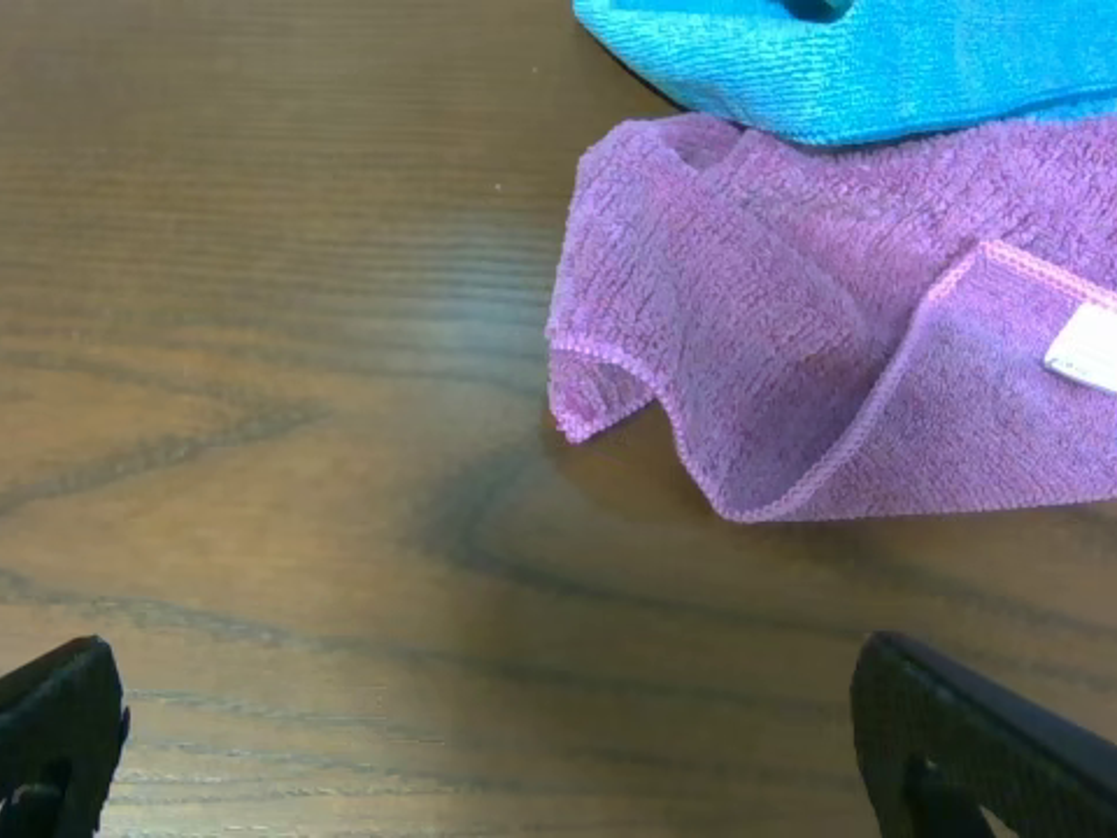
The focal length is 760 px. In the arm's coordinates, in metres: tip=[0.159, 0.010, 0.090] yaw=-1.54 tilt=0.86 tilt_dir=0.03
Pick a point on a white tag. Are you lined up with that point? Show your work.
White tag: at (1104, 348)
Spot straight below the gripper: (475, 726)
Error right in the image ≈ 0.177 m
Error up in the image ≈ 0.098 m
Image right, in the arm's axes = (cos(yaw), sin(yaw)) = (cos(-1.54), sin(-1.54)) = (0.031, -1.000)
Image up, in the arm's axes = (-sin(yaw), cos(yaw)) = (1.000, 0.031)
Move = error right × image right + error up × image up = 0.177 × (0.031, -1.000) + 0.098 × (1.000, 0.031) = (0.103, -0.174) m
Goal = tip + move = (0.159, 0.010) + (0.103, -0.174) = (0.262, -0.164) m
Distance to move = √(0.103² + (-0.174)²) = 0.202 m
Lined up (within 0.02 m)? 0.202 ≥ 0.02, so no
